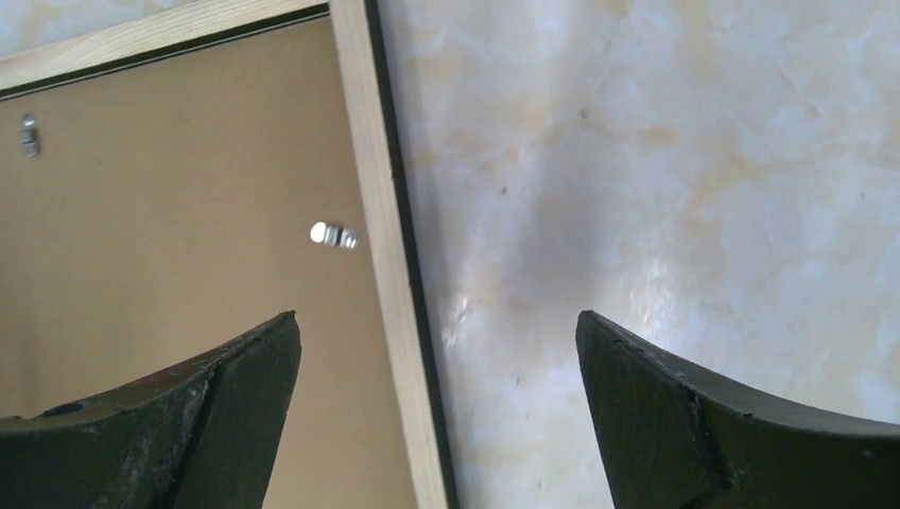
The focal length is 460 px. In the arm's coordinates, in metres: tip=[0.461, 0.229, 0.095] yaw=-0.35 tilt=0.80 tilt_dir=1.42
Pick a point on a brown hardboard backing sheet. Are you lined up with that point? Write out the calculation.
Brown hardboard backing sheet: pixel (170, 196)
Going straight down, the gripper lands at: (470, 289)
Offset right in the picture ≈ -0.159 m
Offset up in the picture ≈ 0.045 m
Picture right, in the arm's axes = (cos(yaw), sin(yaw)) = (cos(-0.35), sin(-0.35)) = (0.939, -0.343)
Picture up, in the arm's axes = (-sin(yaw), cos(yaw)) = (0.343, 0.939)
Move = offset right * picture right + offset up * picture up = -0.159 * (0.939, -0.343) + 0.045 * (0.343, 0.939) = (-0.134, 0.097) m
New position = tip + move = (0.461, 0.229) + (-0.134, 0.097) = (0.327, 0.326) m
Distance to move = sqrt((-0.134)^2 + 0.097^2) = 0.165 m
Lined up (within 0.02 m)? 0.165 >= 0.02, so no
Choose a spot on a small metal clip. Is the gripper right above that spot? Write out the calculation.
Small metal clip: pixel (29, 126)
Going straight down, the gripper lands at: (470, 289)
Offset right in the picture ≈ -0.246 m
Offset up in the picture ≈ 0.084 m
Picture right, in the arm's axes = (cos(yaw), sin(yaw)) = (cos(-0.35), sin(-0.35)) = (0.939, -0.343)
Picture up, in the arm's axes = (-sin(yaw), cos(yaw)) = (0.343, 0.939)
Move = offset right * picture right + offset up * picture up = -0.246 * (0.939, -0.343) + 0.084 * (0.343, 0.939) = (-0.202, 0.163) m
New position = tip + move = (0.461, 0.229) + (-0.202, 0.163) = (0.259, 0.392) m
Distance to move = sqrt((-0.202)^2 + 0.163^2) = 0.260 m
Lined up (within 0.02 m)? 0.260 >= 0.02, so no
